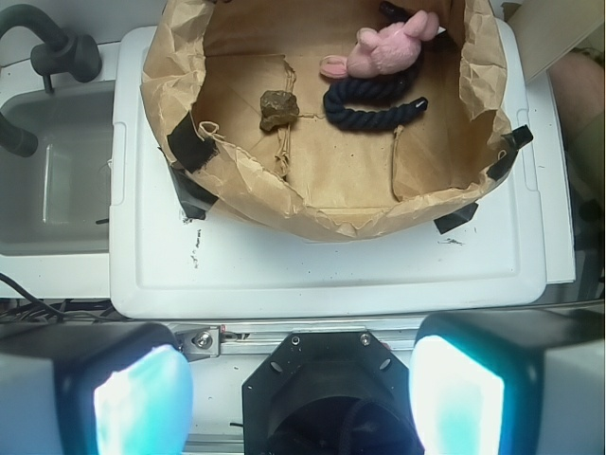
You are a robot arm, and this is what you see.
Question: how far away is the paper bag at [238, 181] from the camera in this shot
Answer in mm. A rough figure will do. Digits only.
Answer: 174

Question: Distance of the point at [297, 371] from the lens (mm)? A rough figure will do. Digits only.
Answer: 264

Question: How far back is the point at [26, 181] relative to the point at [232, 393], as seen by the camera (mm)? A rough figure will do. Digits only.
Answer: 70

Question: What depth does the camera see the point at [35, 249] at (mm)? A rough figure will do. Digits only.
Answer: 313

